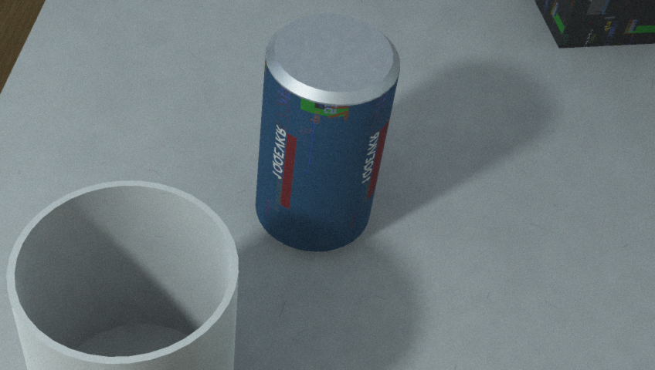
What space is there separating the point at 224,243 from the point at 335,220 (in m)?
0.123

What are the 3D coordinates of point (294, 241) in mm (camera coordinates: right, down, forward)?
(-18, 31, 531)

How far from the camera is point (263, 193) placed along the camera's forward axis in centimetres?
52.4

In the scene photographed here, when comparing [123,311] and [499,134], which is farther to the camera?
[499,134]

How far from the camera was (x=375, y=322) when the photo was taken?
51.4 cm

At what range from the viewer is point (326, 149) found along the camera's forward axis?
1.553ft

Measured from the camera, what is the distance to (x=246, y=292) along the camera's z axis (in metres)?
0.518

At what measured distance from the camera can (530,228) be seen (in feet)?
1.865

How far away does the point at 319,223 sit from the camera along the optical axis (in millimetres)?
516

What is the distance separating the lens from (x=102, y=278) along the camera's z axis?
457 mm

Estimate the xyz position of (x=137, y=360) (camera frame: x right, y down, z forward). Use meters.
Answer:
(-0.070, 0.065, 0.359)

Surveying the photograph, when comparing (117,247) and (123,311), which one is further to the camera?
(123,311)

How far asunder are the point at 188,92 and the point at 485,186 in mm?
196

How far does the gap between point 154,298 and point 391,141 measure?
0.197 metres

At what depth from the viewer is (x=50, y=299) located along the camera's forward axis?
43.5 centimetres

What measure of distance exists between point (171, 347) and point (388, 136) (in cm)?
27.8

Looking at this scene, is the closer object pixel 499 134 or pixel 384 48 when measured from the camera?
pixel 384 48
